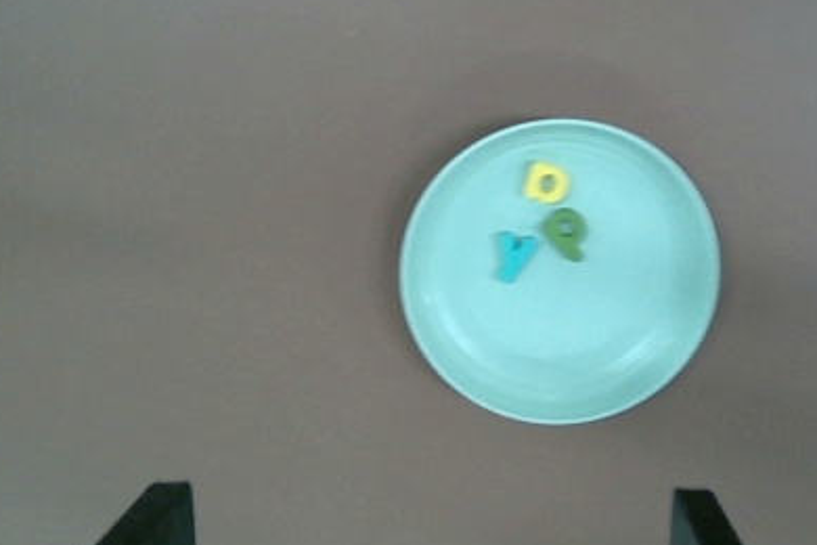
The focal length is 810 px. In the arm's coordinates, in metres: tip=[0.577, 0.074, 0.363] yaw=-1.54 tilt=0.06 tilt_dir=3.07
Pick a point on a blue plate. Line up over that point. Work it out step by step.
Blue plate: at (545, 338)
Spot straight below the gripper: (474, 204)
Offset right in the image ≈ 0.045 m
Offset up in the image ≈ -0.092 m
Image right, in the arm's axes = (cos(yaw), sin(yaw)) = (cos(-1.54), sin(-1.54)) = (0.031, -1.000)
Image up, in the arm's axes = (-sin(yaw), cos(yaw)) = (1.000, 0.031)
Move = offset right × image right + offset up × image up = 0.045 × (0.031, -1.000) + (-0.092) × (1.000, 0.031) = (-0.091, -0.048) m
New position = tip + move = (0.577, 0.074) + (-0.091, -0.048) = (0.486, 0.026) m
Distance to move = √((-0.091)² + (-0.048)²) = 0.103 m
Lined up to begin with (within 0.02 m)? 0.103 ≥ 0.02, so no
